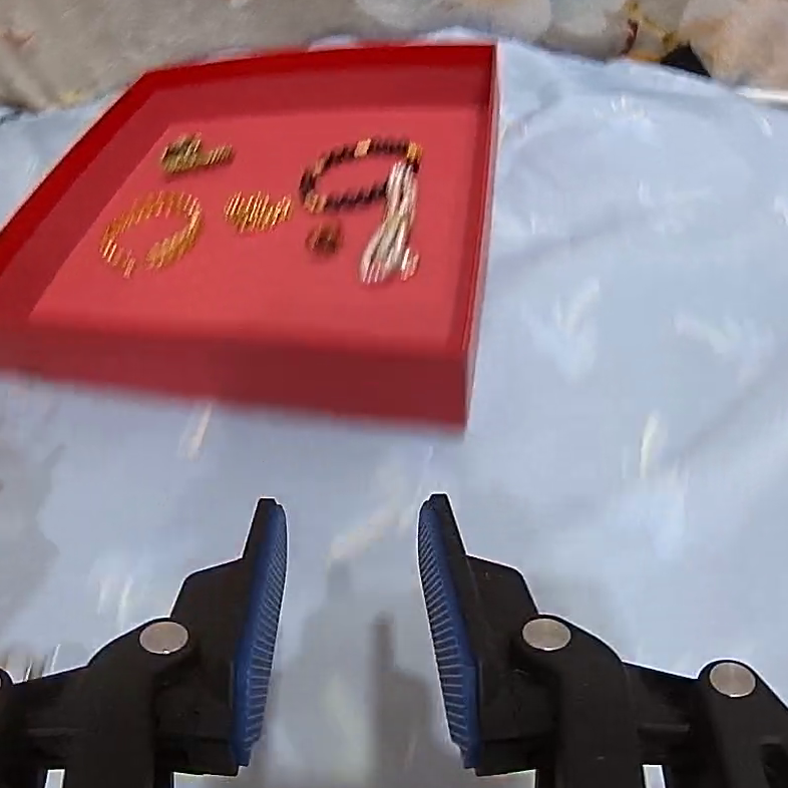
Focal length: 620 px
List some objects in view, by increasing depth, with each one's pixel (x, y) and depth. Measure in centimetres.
- silver cord: [389, 253]; 28.2 cm
- small brown bead: [324, 240]; 30.3 cm
- gold bracelet: [169, 250]; 31.8 cm
- dark bead bracelet: [315, 202]; 32.3 cm
- gold hair clip: [260, 212]; 33.1 cm
- gold hair clip: [185, 154]; 36.7 cm

